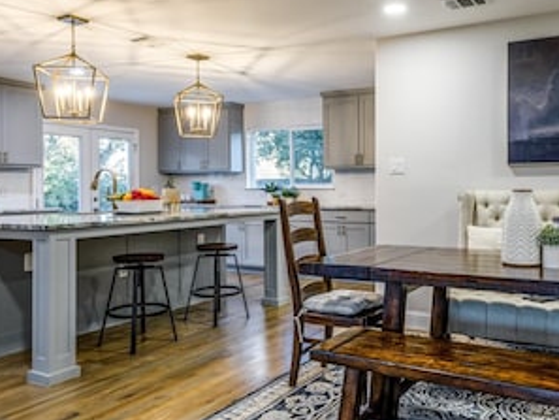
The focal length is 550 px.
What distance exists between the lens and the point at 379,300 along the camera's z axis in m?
3.03

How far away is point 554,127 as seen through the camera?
3595 millimetres

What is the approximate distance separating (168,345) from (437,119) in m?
2.59

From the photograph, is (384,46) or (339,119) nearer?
(384,46)

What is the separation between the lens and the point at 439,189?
13.7 ft

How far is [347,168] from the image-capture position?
6856 mm

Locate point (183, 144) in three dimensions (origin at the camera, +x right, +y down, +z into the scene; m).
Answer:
(-1.32, -0.95, 8.10)

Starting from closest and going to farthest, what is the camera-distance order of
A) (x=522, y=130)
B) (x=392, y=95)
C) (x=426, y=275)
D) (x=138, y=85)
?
(x=426, y=275), (x=522, y=130), (x=392, y=95), (x=138, y=85)

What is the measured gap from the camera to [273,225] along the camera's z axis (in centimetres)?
523

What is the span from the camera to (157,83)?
6484 millimetres

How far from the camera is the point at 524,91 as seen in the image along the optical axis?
3719mm

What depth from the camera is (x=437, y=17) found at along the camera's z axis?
12.6 feet

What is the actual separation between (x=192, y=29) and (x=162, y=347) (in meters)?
2.33

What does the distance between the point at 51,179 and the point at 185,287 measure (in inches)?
121

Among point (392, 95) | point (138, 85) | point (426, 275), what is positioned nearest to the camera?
point (426, 275)

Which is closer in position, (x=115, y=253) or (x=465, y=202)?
(x=465, y=202)

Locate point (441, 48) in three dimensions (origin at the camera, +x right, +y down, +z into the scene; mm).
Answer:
(1270, -1265, 4143)

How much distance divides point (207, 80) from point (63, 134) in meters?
2.24

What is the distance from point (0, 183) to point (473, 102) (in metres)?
5.33

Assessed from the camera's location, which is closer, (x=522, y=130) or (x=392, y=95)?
(x=522, y=130)

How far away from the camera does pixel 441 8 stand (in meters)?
3.63

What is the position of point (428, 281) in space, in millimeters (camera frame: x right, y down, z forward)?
(618, 291, 2225)

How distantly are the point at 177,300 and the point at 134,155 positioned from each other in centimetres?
359
